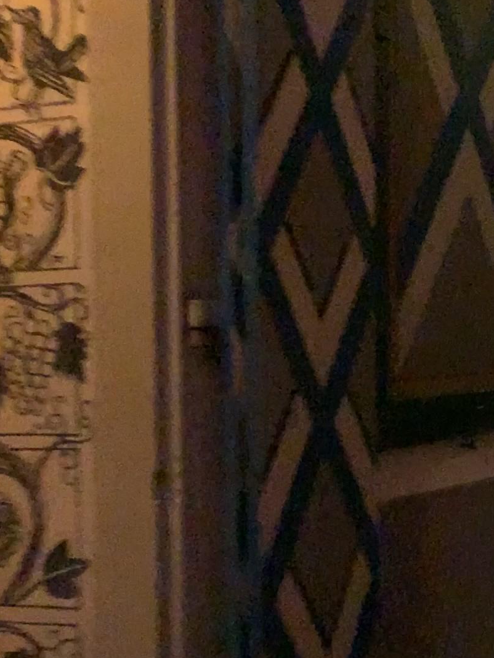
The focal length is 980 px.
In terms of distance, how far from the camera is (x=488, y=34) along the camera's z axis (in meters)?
2.52

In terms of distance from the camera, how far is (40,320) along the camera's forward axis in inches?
71.5

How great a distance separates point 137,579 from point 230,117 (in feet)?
2.68

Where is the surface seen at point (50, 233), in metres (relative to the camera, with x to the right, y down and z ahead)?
(-0.37, -0.18, 1.81)

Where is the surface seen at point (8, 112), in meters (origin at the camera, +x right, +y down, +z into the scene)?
(-0.45, -0.41, 1.85)

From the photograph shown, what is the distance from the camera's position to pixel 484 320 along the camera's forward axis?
96.8 inches

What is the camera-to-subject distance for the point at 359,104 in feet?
6.30

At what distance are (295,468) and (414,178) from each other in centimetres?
82

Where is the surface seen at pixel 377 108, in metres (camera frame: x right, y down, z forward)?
(0.28, -0.46, 2.06)

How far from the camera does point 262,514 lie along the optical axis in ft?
5.48

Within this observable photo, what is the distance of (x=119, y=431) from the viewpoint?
5.64ft

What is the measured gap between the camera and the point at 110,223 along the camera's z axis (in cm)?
173

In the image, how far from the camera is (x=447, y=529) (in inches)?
92.1

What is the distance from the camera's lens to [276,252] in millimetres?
1695
